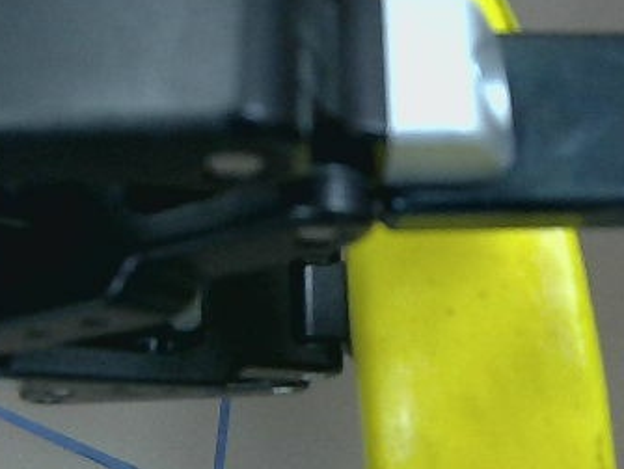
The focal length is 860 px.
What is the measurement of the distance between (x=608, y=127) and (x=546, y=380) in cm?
4.6

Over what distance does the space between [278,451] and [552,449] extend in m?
0.447

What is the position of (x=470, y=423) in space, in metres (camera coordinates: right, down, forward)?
(0.023, 0.028, 0.126)

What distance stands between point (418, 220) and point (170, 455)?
1.872 ft

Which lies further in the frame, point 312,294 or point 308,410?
point 308,410

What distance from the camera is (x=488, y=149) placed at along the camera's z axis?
3.63 inches

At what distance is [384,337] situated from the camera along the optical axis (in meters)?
0.130

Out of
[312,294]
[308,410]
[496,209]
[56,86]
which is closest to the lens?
[56,86]

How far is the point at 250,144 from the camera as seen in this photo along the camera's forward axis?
0.251ft

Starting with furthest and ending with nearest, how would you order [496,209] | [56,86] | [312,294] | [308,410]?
[308,410] → [312,294] → [496,209] → [56,86]

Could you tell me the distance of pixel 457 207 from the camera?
96 millimetres

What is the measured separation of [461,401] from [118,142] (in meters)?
0.071

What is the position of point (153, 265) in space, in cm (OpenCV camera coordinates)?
(-1.9, 0.4, 10.8)

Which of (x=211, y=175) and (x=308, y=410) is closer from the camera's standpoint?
(x=211, y=175)

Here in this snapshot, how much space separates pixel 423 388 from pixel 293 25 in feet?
0.217

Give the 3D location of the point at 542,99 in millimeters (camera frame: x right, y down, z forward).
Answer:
(27, -16, 97)

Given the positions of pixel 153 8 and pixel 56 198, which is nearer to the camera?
pixel 153 8

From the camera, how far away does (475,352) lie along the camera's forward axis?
0.128m

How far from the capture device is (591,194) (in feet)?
0.310

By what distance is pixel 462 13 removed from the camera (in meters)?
0.094

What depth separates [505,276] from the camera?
0.129 meters

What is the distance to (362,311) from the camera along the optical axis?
5.24 inches
